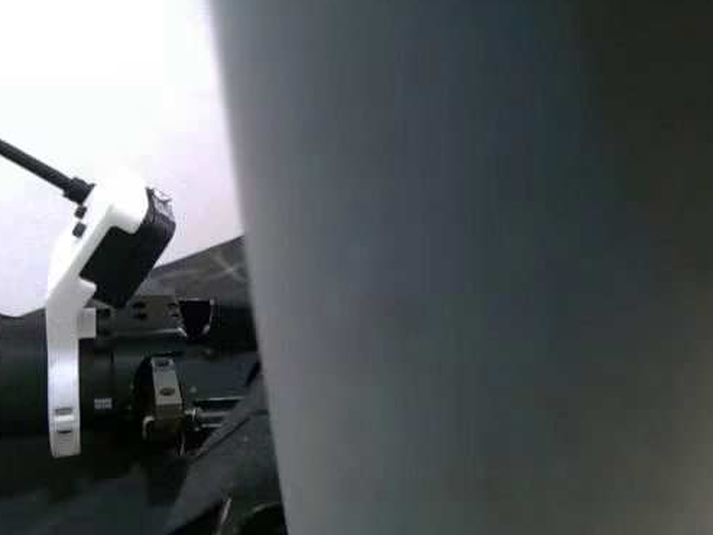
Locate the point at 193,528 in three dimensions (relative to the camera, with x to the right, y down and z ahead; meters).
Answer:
(-0.018, 0.029, 0.065)

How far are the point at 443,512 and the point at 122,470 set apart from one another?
250 millimetres

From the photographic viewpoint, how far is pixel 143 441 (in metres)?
0.278

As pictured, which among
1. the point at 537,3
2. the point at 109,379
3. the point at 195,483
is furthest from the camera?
the point at 109,379

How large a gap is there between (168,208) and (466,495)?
21.7 centimetres

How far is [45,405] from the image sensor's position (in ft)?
0.801

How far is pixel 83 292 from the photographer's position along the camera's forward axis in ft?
0.772

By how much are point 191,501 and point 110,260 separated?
0.184m

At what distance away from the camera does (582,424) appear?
0.162 ft

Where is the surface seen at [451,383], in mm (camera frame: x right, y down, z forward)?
(8, 10, 50)

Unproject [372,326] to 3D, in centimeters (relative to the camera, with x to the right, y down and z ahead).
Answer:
(0.1, 0.5, 5.1)

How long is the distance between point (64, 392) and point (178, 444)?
5.4cm

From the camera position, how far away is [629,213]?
0.134 feet

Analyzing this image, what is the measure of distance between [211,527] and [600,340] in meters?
0.047

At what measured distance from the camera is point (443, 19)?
3.9cm

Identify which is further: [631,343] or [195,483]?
[195,483]

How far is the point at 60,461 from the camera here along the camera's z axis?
0.276 metres

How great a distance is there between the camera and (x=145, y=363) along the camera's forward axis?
25.8cm

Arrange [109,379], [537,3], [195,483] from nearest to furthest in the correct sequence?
[537,3], [195,483], [109,379]

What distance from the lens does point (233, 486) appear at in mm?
68

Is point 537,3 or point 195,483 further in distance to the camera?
point 195,483

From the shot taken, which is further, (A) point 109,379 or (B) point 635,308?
(A) point 109,379
